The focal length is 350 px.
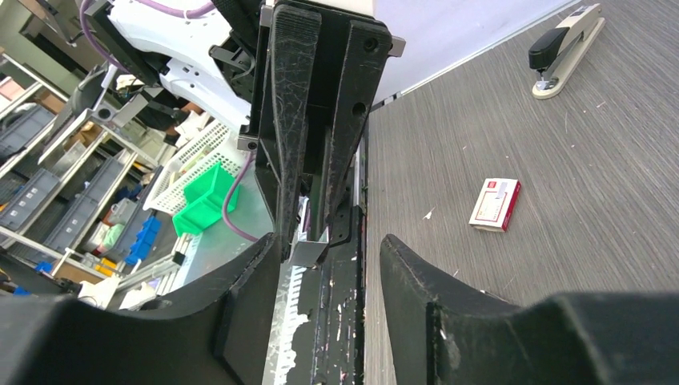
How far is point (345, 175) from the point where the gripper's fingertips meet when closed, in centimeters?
4.4

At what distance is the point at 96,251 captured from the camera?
11.657 feet

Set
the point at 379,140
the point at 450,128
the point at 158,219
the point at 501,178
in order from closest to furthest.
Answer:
the point at 501,178
the point at 450,128
the point at 379,140
the point at 158,219

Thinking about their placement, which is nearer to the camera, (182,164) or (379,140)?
(379,140)

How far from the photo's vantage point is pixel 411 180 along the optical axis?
53.7 centimetres

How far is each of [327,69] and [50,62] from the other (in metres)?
5.222

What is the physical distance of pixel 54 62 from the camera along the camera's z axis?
13.083ft

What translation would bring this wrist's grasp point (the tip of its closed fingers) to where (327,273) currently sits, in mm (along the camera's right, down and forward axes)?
(-9, 98, 375)

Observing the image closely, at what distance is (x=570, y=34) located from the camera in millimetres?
450

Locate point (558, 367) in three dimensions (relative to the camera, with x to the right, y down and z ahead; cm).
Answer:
(2.3, 1.8, 3.5)

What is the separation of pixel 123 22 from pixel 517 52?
0.570 meters

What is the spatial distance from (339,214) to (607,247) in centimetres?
36.1

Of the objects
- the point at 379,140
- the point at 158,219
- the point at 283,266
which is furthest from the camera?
the point at 158,219

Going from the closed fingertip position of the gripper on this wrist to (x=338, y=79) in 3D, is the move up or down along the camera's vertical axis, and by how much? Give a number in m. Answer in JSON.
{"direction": "up", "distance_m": 0.080}

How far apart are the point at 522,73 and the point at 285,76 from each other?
49.7 centimetres

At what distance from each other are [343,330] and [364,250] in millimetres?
124

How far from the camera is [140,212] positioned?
380.9 centimetres

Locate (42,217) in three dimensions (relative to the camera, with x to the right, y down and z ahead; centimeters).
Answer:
(-291.1, 20.8, 339.9)

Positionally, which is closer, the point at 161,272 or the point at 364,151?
the point at 364,151

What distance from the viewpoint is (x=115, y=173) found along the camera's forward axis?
158.34 inches

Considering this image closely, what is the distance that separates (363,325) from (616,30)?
52.6 centimetres

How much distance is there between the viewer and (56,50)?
4.050 m

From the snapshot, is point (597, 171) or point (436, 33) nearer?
point (597, 171)

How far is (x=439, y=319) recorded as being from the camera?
63mm

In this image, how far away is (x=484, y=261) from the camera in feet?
1.273

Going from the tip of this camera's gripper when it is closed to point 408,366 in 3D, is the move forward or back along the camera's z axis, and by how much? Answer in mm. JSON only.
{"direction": "back", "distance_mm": 61}

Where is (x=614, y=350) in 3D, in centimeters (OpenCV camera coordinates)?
(2.5, 1.4, 3.0)
